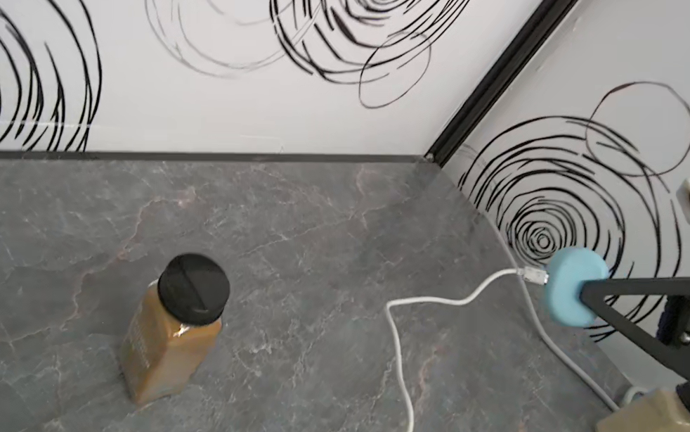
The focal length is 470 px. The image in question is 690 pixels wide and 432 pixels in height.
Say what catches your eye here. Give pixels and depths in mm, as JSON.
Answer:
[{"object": "beige jar", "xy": [656, 427], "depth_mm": 523}]

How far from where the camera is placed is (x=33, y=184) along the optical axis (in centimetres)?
37.4

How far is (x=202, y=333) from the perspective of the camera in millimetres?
279

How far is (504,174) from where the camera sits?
84.2cm

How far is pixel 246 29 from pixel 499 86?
472mm

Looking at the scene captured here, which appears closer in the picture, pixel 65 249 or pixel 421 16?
pixel 65 249

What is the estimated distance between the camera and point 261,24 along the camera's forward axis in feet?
1.642

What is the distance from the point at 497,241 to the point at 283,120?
0.374 metres

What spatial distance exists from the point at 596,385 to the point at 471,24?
0.460 metres

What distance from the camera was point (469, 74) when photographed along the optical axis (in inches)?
31.18

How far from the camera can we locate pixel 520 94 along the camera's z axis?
0.817 m

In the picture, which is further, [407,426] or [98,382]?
[407,426]

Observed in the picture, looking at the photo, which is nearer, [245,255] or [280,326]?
[280,326]

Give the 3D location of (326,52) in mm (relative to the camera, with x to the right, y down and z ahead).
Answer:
(-27, -190, 583)

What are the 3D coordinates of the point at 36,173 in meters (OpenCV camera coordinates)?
(-0.280, -0.036, 0.383)

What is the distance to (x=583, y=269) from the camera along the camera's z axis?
41.2 cm

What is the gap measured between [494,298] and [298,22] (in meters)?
0.403

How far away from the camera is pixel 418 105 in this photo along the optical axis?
772 mm
